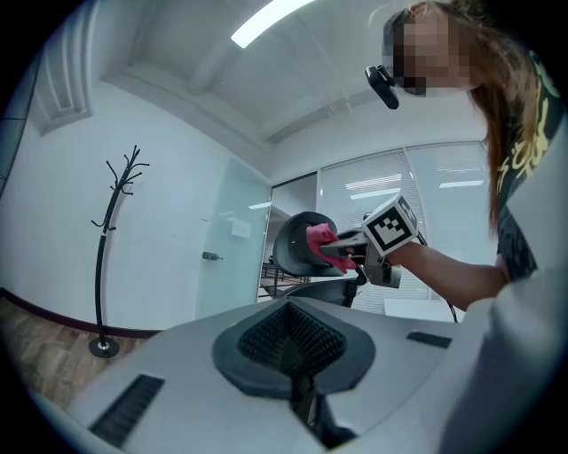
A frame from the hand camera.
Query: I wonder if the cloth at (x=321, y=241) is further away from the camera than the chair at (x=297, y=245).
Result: no
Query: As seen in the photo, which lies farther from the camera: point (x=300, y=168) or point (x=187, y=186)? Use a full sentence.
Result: Between point (x=300, y=168) and point (x=187, y=186), the one lying at greater depth is point (x=300, y=168).
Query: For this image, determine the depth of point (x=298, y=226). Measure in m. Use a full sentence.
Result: The camera depth at point (x=298, y=226) is 0.36 meters.
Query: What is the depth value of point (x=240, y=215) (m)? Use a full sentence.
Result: Along the camera's viewing axis, point (x=240, y=215) is 1.81 meters out.
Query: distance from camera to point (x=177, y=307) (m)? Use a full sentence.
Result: The range from the camera to point (x=177, y=307) is 1.08 meters.
